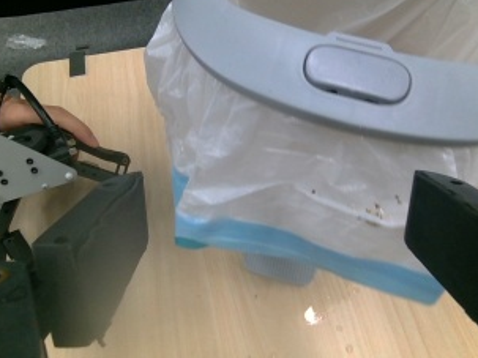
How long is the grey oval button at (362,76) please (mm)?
41 mm.
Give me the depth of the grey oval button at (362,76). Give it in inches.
5.2 in.
